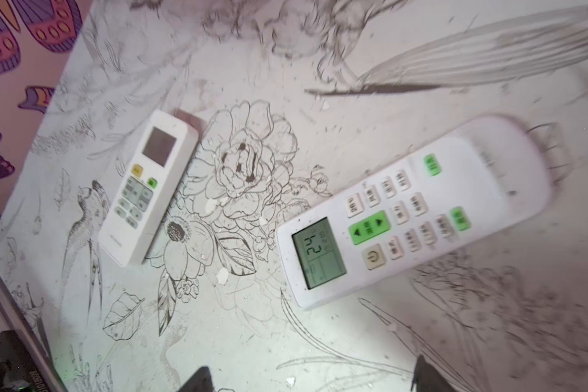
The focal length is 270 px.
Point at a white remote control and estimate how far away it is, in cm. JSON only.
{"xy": [472, 184], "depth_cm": 13.9}
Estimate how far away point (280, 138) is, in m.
0.213
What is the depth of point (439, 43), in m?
0.174
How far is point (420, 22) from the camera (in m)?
0.182
